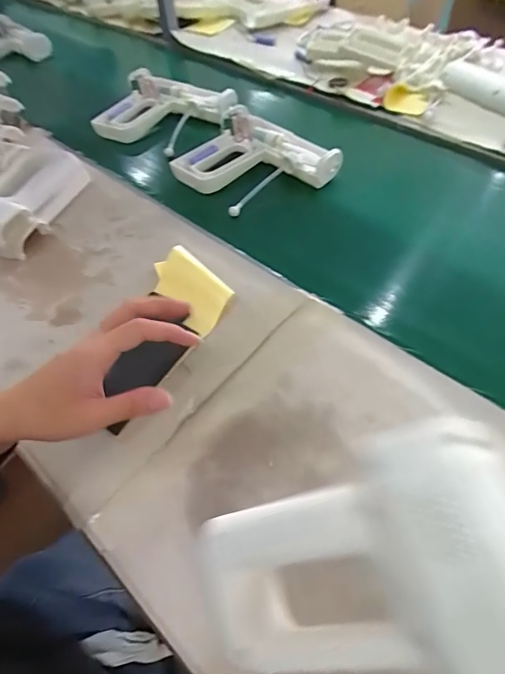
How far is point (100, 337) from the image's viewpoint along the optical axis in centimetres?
31.1

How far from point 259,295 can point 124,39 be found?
1.09 meters

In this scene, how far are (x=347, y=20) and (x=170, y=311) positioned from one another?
0.96 metres

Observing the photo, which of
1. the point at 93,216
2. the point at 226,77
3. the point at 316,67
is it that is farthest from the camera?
the point at 226,77

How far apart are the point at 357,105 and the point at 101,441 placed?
0.73m

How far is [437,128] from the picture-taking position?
27.38 inches

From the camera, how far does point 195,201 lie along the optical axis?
656 mm

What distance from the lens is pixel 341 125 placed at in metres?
0.76

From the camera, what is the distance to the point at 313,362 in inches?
17.37

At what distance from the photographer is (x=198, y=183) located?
0.64 meters

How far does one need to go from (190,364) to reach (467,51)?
2.725 feet

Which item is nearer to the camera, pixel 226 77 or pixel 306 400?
pixel 306 400

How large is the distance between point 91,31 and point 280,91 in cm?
82.4

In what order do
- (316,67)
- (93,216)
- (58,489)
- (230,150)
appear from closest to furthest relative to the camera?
(58,489)
(93,216)
(230,150)
(316,67)

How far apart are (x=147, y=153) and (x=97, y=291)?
0.35m

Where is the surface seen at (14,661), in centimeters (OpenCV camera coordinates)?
(-21.6, 29.4, 36.9)

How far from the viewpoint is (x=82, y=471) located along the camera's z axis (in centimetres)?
39.7

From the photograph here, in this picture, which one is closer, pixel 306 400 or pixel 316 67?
pixel 306 400

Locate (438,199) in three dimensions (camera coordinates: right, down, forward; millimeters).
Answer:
(290, -213, 631)

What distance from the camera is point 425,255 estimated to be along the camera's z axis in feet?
2.10

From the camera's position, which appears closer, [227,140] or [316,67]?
[227,140]

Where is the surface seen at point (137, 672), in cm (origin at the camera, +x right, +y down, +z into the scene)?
(-10.7, 31.2, 37.8)

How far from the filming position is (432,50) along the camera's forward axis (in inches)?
31.98
